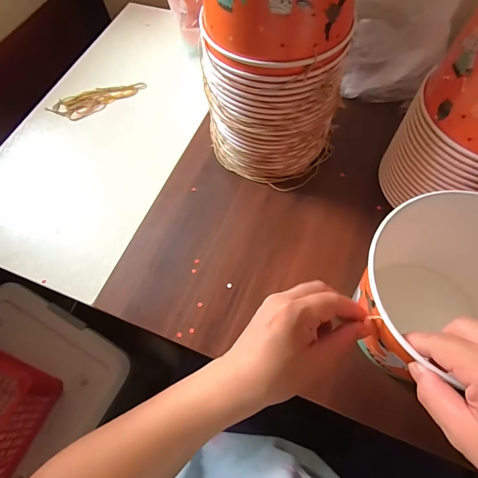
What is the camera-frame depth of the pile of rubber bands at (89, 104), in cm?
55.9
